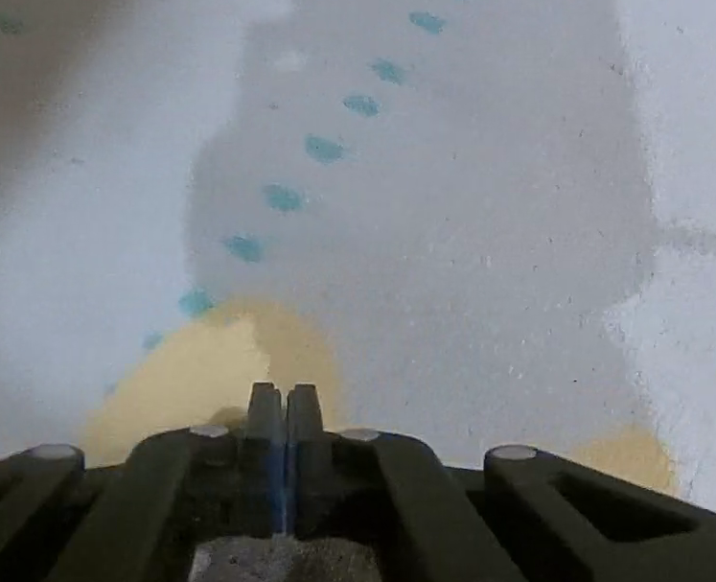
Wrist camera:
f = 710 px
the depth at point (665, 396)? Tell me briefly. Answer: The distance from the camera to point (665, 396) is 12.8 cm.
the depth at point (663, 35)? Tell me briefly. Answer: The distance from the camera to point (663, 35) is 15.1 cm.
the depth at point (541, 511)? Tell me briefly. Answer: The distance from the camera to point (541, 511) is 7.7 cm.
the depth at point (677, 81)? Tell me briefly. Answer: The distance from the camera to point (677, 81) is 14.7 cm.
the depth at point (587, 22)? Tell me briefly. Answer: The distance from the camera to point (587, 22) is 15.7 cm.
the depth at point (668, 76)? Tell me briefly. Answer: The distance from the camera to point (668, 76) is 14.8 cm.
